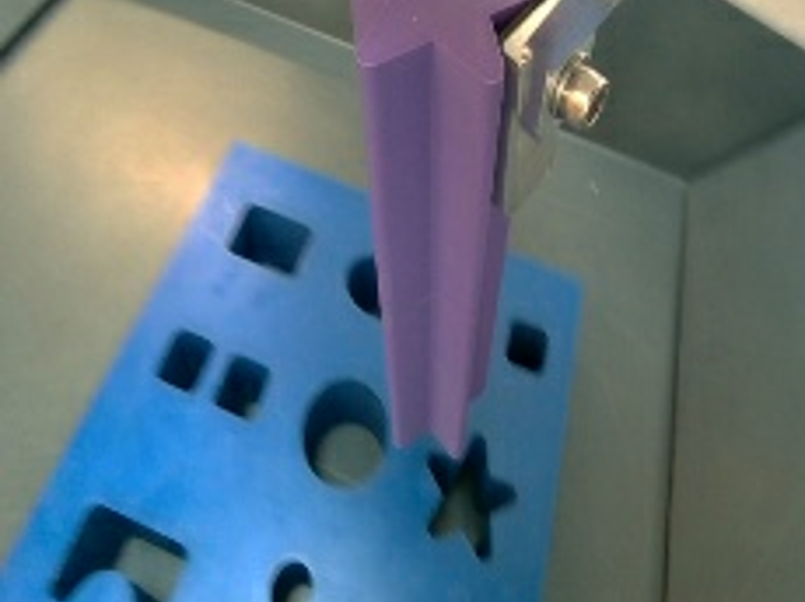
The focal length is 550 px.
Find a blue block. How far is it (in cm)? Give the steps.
Pixel: (211, 484)
Edges: (90, 414), (558, 474)
Span in the image = √((558 - 90)² + (474 - 414)²) = 472 px
True span ≈ 23.5 cm
Depth = focal length · true span / span in the image = 550 · 23.5 / 472 = 27.4 cm
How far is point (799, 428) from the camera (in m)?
0.292
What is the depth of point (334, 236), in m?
0.327
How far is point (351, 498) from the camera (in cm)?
26.3
